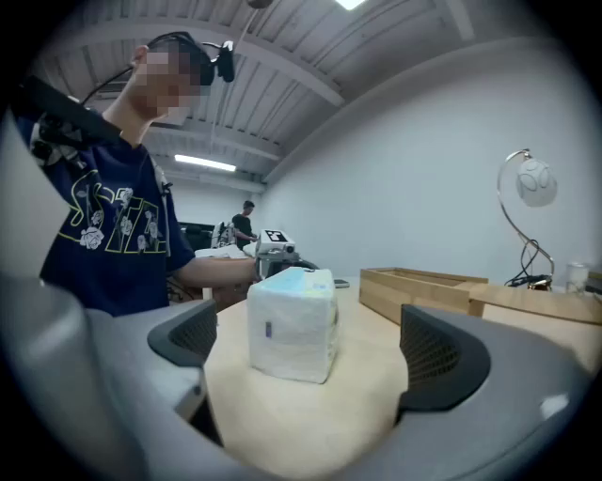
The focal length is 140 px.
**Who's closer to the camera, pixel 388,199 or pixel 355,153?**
pixel 388,199

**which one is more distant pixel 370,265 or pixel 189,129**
pixel 189,129

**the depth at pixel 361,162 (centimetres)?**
131

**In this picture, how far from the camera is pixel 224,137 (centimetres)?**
214

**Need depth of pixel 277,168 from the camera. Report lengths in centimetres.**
288

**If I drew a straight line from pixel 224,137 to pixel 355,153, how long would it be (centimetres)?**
238

